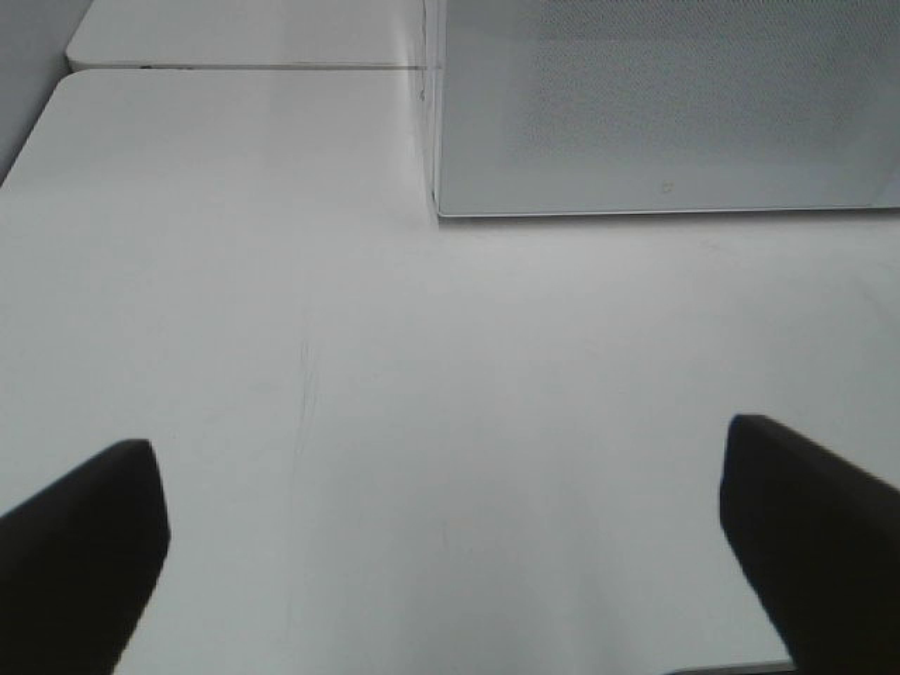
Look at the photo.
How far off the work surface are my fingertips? 256 mm
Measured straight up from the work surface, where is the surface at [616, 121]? 95 mm
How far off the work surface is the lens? 366 mm
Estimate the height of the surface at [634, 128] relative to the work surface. 89 mm
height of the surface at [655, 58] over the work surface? 142 mm
